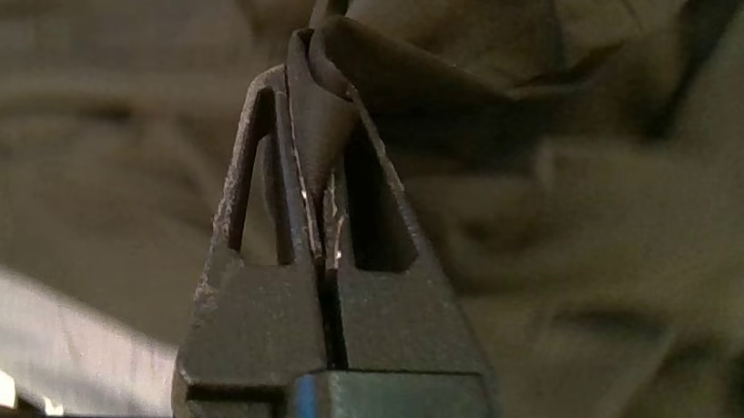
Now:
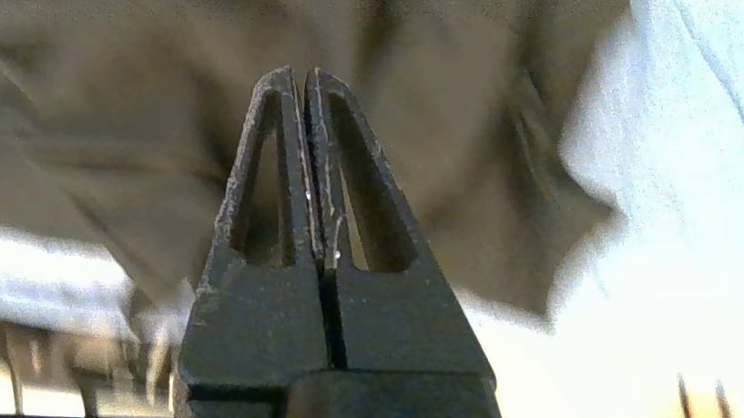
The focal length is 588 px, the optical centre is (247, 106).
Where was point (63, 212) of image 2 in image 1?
[174, 298]
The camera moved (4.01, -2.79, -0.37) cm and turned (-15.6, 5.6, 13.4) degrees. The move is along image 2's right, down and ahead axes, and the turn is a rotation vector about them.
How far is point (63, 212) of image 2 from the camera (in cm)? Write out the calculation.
In image 1: (174, 298)
Lens distortion: small
Without the rotation = (174, 298) rotated by (15.6, -5.6, -13.4) degrees = (147, 152)
Disparity in x = 147 - 63 = 84 px
Pixels from centre = 147 - 247 = -100 px
Depth = (focal length * move right - pixels from centre * move ahead) / disparity = (588 * 4.01 - (-100) * (-0.37)) / 84 = (2357.88 - 37) / 84 = 2320.88 / 84 = 27.6 cm
